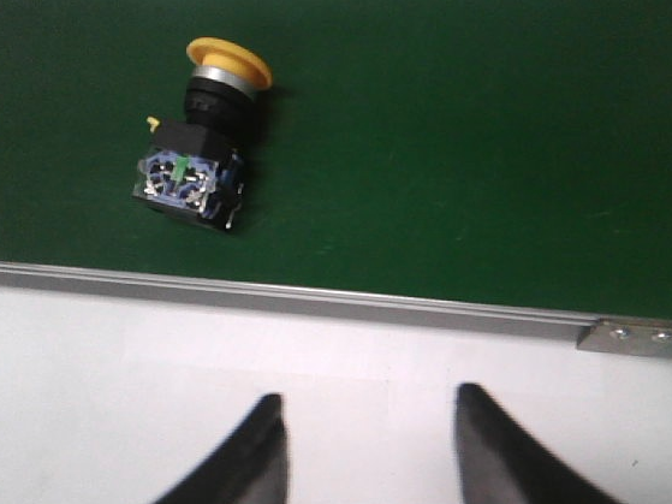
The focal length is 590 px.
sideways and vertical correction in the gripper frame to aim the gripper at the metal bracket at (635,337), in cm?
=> 11.0 right and 4.3 down
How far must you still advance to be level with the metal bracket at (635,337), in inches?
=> 5.0
